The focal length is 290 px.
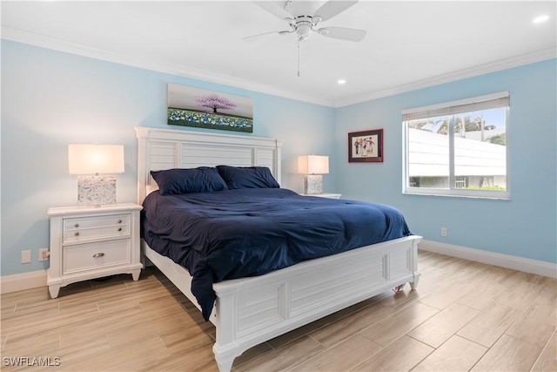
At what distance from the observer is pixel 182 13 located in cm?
233

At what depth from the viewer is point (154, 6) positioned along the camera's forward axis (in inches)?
87.8

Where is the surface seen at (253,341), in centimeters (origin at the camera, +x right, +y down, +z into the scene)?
(-14, 87, 162)

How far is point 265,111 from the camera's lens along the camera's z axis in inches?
170

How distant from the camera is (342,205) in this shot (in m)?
2.46

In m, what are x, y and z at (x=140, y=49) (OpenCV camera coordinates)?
(-1.42, -1.40, 2.98)

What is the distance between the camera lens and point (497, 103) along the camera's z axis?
11.0ft

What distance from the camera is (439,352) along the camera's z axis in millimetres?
1716

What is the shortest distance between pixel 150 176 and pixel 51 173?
874 mm

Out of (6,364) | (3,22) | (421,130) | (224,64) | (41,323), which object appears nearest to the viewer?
(6,364)

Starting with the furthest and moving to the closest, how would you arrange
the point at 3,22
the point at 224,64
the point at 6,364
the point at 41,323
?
the point at 224,64 > the point at 3,22 > the point at 41,323 > the point at 6,364

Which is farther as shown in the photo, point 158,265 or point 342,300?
point 158,265

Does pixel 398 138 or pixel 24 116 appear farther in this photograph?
pixel 398 138

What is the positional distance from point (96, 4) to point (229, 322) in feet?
8.14

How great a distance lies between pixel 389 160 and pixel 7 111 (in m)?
4.55

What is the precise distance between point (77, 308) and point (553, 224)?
176 inches

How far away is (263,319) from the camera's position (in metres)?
1.68

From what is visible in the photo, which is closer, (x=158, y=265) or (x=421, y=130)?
(x=158, y=265)

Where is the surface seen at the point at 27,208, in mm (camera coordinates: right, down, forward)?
(-2317, 209, 2676)

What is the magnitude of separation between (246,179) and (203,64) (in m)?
1.45

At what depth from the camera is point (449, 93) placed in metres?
3.76

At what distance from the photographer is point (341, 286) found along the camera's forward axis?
208 cm

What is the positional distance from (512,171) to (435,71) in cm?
147
